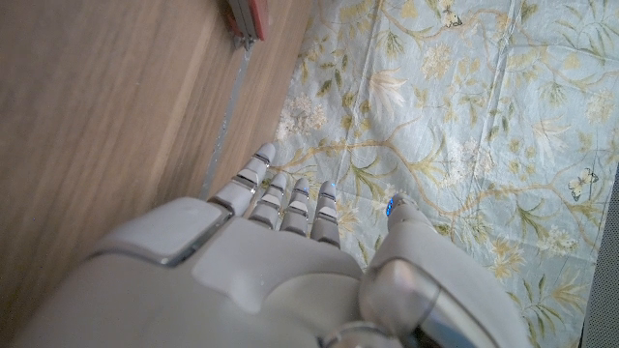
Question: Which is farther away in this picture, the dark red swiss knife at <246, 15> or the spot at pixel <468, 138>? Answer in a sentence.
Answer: I'd go with the spot at pixel <468, 138>.

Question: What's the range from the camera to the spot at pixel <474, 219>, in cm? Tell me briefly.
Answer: Estimated at 52.2 centimeters.

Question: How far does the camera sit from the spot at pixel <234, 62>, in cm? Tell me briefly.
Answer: Roughly 22.1 centimeters from the viewpoint.

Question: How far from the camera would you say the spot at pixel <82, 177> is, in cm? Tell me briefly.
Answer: 10.3 centimeters or so.

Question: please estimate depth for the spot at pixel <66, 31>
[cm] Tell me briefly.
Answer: Estimated at 8.3 centimeters.

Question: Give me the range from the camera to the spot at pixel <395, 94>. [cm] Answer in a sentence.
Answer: It's 50.2 centimeters away.

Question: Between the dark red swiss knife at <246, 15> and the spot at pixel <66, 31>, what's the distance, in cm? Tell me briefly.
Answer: Looks like 12.4 centimeters.

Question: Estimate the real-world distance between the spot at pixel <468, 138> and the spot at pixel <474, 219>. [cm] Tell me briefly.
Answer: Roughly 18.3 centimeters in a straight line.

